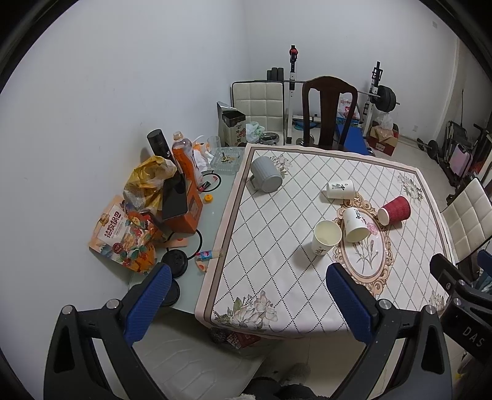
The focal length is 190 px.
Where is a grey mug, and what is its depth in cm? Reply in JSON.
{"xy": [266, 174], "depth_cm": 59.5}
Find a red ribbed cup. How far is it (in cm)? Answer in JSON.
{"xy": [395, 209], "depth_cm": 47.3}
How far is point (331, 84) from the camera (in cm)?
100.3
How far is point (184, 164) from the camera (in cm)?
59.4
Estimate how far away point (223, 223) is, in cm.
58.7
